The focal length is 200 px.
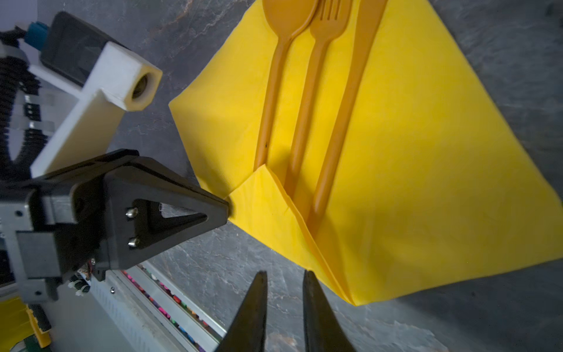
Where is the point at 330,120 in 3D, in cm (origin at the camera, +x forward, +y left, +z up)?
(12.6, -2.9, 2.9)

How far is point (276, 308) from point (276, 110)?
143mm

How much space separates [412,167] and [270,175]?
8.3 centimetres

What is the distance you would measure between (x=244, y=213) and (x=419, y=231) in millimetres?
116

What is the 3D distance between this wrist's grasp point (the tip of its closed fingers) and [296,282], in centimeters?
6.0

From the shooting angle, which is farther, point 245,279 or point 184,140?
point 184,140

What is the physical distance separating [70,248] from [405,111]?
200 mm

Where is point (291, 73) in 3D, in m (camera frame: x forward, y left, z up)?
(0.136, -0.005, 0.062)

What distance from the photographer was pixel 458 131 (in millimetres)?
97

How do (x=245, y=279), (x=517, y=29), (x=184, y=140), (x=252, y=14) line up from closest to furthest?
1. (x=517, y=29)
2. (x=252, y=14)
3. (x=245, y=279)
4. (x=184, y=140)

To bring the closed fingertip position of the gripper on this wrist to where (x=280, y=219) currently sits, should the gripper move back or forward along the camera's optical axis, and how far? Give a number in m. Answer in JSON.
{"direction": "forward", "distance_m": 0.043}

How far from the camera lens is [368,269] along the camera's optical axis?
0.12 m

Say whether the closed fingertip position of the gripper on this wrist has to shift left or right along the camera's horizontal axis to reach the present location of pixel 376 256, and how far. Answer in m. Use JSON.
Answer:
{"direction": "right", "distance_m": 0.056}

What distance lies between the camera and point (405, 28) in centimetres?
10.4

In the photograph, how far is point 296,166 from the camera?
136mm

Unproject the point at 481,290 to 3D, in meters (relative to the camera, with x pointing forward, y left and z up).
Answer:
(0.097, -0.097, -0.056)

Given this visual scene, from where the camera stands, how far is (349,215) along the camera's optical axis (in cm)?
12.3

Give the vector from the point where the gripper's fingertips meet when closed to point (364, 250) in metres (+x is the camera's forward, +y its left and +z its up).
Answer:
(0.026, -0.049, 0.005)

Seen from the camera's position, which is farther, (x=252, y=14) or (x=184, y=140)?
(x=184, y=140)

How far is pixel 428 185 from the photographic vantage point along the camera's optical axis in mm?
104

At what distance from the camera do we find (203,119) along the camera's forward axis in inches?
7.13

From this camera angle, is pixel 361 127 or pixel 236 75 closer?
pixel 361 127

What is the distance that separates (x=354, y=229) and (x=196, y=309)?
18.9cm

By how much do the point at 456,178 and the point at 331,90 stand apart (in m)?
0.08

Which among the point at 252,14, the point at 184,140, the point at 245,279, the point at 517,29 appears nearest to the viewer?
the point at 517,29

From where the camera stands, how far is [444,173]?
0.329ft

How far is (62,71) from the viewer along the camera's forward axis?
0.364 feet
